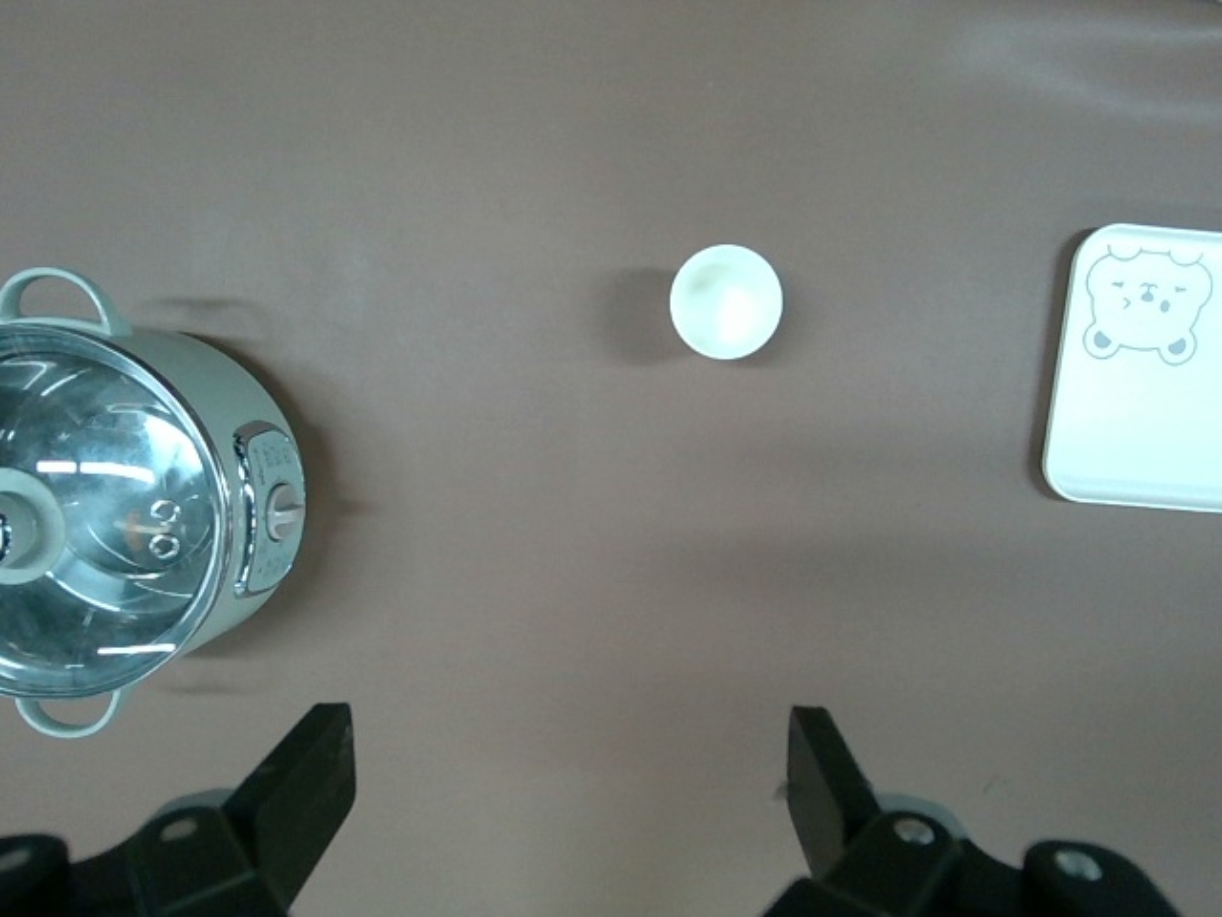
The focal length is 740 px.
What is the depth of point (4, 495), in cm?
43.0
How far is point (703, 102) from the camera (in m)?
0.572
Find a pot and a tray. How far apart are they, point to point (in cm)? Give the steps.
Pot: pixel (96, 516), depth ~ 54.9 cm
Tray: pixel (1137, 383), depth ~ 59.7 cm
Offset across the image ~ 81.9 cm
Depth offset = 59.7 - 54.9 = 4.8 cm
Straight-line distance = sqrt(offset across the image**2 + depth offset**2) = sqrt(81.9**2 + 4.8**2) = 82.0 cm
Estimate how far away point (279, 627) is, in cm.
61.4
